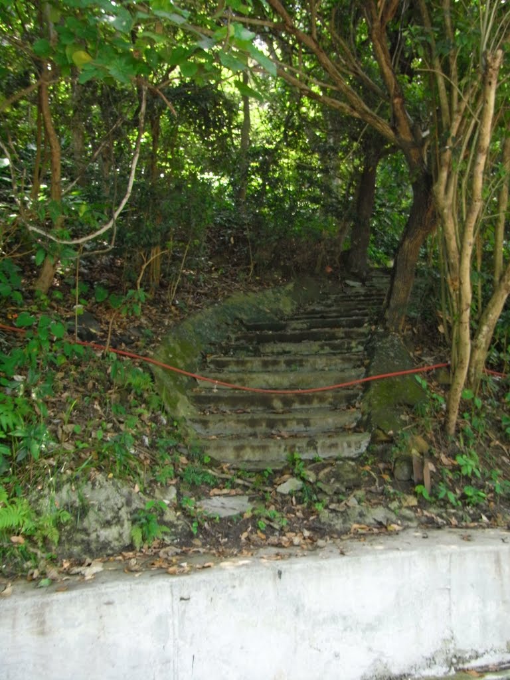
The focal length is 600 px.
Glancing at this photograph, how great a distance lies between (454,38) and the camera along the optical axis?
5.28 m

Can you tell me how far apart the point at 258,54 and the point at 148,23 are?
935 millimetres

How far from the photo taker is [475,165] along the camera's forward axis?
490 cm

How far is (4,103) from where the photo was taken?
5.39 metres

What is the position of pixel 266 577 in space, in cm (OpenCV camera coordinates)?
(8, 156, 392)

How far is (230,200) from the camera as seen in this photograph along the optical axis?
968cm

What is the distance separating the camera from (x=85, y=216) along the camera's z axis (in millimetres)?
5438

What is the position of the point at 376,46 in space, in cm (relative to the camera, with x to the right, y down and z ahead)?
(121, -290, 591)

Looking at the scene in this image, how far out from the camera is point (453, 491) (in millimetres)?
5133

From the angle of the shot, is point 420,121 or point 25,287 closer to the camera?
point 25,287

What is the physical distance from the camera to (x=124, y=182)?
669 cm

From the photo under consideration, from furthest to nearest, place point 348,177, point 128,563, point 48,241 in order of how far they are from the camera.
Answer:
point 348,177 → point 48,241 → point 128,563

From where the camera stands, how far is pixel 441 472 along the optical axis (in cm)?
521

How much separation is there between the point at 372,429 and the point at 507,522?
136cm

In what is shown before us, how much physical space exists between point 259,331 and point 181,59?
472 centimetres

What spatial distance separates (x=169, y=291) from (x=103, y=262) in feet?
3.35

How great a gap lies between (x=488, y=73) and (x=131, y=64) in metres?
2.67

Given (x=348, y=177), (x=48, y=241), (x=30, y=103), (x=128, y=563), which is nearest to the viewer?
(x=128, y=563)

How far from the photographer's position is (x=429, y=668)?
4.11 metres

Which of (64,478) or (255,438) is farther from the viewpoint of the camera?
(255,438)

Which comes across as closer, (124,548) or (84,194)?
(124,548)

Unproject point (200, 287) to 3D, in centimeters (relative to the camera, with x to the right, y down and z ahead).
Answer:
(-77, -74, 844)

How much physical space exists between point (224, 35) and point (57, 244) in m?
2.76
